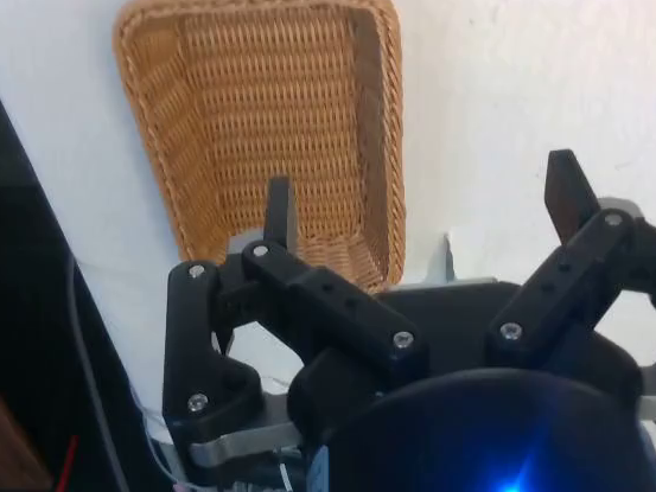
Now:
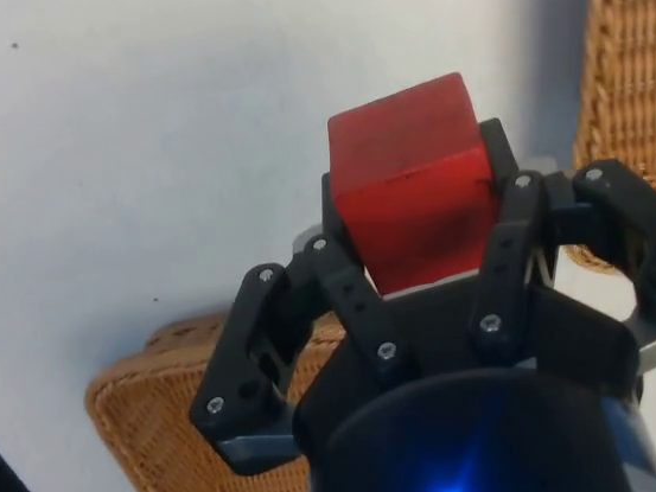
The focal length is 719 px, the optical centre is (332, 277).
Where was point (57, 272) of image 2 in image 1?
out of view
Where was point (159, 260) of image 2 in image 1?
out of view
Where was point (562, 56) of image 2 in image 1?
out of view
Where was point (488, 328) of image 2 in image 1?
moved
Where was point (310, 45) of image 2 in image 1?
out of view
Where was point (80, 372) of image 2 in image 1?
[103, 39]
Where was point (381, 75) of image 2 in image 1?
out of view
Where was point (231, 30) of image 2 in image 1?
out of view
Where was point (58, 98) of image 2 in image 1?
out of view
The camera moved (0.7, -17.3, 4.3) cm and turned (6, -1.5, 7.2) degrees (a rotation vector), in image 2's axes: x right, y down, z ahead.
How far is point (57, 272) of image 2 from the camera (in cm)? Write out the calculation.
In image 1: out of view, so can't triangulate
Depth ≈ 47.9 cm
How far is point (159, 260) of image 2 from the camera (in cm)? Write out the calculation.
In image 1: out of view, so can't triangulate
Depth ≈ 47.7 cm
